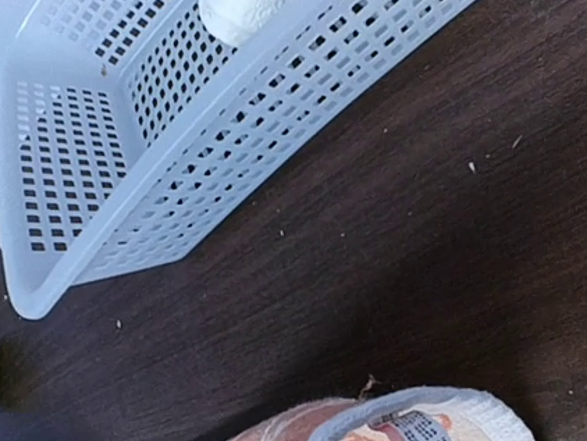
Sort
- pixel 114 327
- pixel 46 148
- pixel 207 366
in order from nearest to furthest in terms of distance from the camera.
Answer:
pixel 207 366, pixel 46 148, pixel 114 327

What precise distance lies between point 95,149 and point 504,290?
0.913 ft

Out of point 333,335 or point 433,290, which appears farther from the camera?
point 333,335

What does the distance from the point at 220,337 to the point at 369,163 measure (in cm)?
13.1

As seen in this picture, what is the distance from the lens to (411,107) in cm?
22.6

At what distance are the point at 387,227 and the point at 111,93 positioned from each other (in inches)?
10.50

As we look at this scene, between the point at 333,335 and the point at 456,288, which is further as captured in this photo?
the point at 333,335

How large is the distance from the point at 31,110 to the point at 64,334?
0.638ft

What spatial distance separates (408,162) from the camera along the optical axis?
0.725 ft

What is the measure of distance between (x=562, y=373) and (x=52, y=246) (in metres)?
0.27

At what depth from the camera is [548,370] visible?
16.5 centimetres

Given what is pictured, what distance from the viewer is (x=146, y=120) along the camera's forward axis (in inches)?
13.40

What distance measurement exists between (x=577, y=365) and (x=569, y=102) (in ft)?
0.37

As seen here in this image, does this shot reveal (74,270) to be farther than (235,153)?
No

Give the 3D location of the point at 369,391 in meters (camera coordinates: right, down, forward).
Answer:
(0.035, 0.080, 0.209)

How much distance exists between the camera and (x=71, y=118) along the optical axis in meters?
0.32

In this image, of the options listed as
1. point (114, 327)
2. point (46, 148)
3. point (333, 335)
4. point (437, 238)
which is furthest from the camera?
point (114, 327)

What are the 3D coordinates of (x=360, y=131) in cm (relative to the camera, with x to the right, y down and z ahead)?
(3.4, -4.6, 24.0)

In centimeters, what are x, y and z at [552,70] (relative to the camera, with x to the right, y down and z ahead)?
(11.7, -7.1, 18.6)

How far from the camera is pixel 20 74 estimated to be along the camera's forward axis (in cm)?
31.5

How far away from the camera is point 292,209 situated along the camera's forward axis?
0.26 m

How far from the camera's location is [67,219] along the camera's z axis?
266 mm

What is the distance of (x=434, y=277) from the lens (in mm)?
202
